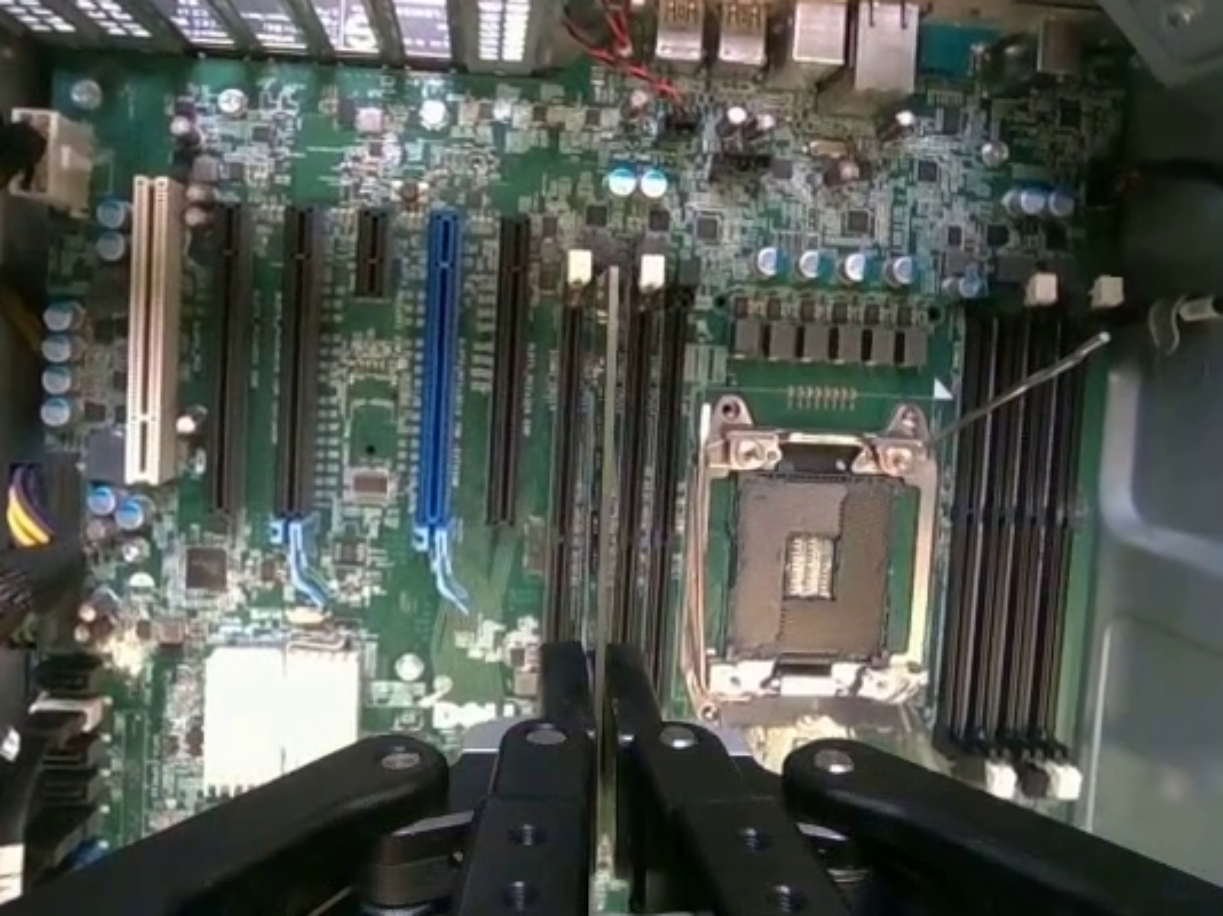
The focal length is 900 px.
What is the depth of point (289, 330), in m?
0.259
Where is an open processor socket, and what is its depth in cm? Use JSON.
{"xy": [809, 566], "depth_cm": 27.6}
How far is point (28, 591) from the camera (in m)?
0.197
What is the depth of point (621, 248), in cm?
27.0
